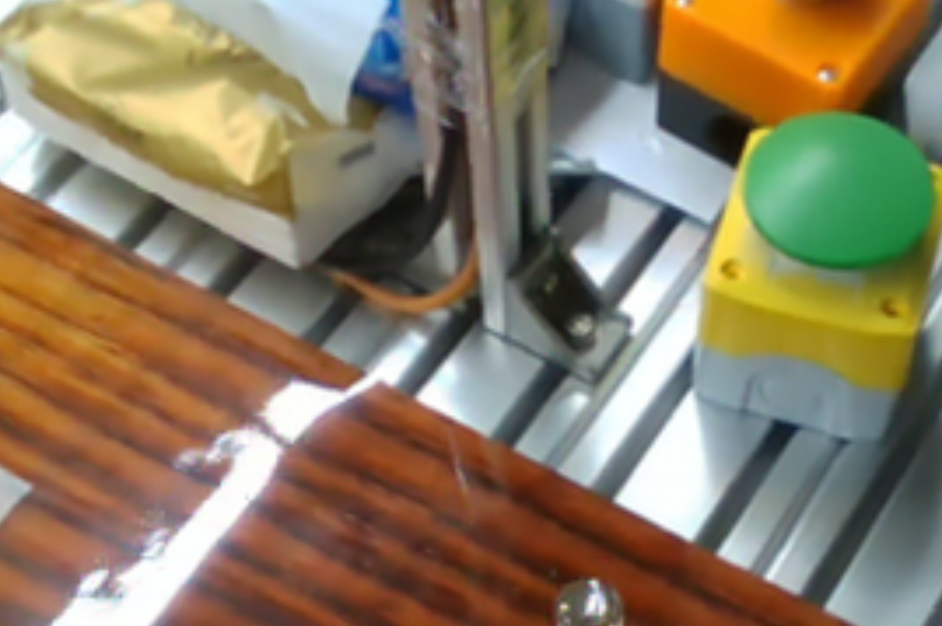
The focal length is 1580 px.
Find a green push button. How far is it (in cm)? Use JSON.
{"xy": [842, 197], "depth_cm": 48.7}
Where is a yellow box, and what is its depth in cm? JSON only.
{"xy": [828, 316], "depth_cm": 49.6}
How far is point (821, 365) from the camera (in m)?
0.52
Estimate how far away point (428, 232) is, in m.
0.52
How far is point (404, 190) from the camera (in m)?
0.57
